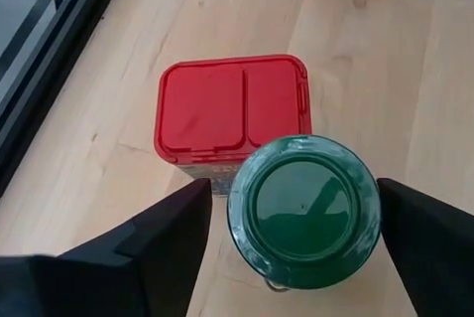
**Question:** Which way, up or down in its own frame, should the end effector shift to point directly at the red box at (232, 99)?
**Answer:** Shift up.

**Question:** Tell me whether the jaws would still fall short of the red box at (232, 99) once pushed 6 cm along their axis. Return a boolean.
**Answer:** False

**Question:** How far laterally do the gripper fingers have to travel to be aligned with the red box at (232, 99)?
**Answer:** Something like 2.3 cm left.

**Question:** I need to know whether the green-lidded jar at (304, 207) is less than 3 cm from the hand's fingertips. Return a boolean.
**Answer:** True

